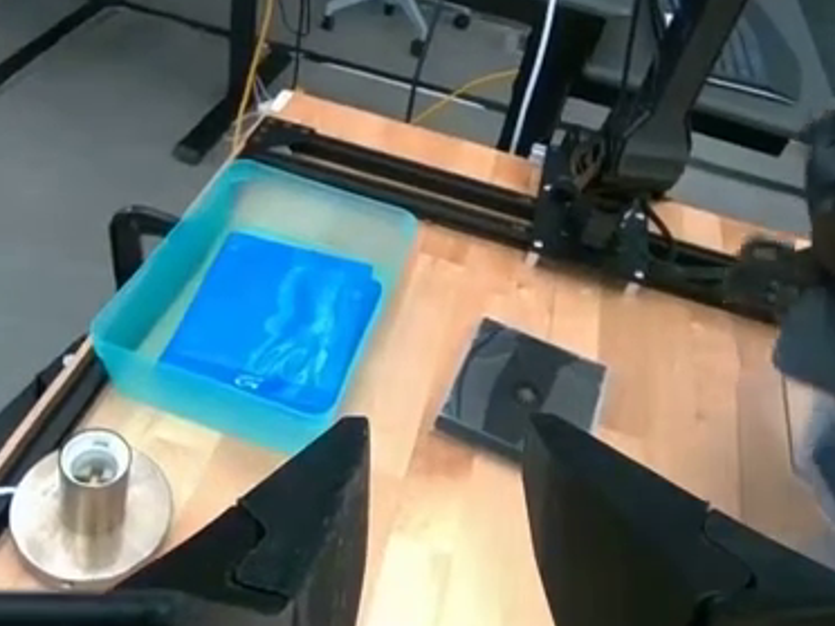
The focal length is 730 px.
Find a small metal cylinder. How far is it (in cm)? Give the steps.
Pixel: (95, 458)
Endpoints: (95, 431), (95, 535)
Size in pixels = 535 - 431 = 104 px
Real size ≈ 6.6 cm
Distance from the camera = focal length * real size / size in pixels = 730 * 6.6 / 104 = 46.3 cm
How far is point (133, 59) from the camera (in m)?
2.49
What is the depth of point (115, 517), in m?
0.45
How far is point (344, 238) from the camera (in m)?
0.71
